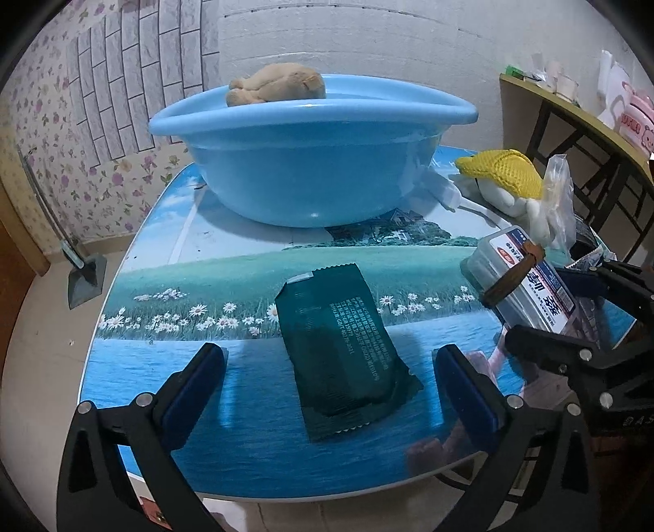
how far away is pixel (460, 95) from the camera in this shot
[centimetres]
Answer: 57.9
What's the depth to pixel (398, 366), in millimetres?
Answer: 104
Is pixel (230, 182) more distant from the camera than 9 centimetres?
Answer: Yes.
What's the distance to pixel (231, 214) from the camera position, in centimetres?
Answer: 19.2
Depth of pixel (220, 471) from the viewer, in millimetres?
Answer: 76
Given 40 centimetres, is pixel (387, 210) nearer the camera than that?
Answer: Yes.
